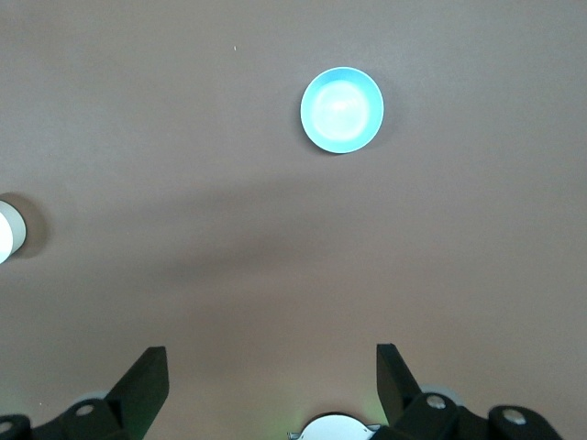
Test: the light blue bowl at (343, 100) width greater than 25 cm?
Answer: Nope.
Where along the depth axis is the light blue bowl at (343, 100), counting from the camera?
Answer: Around 21.2 in.
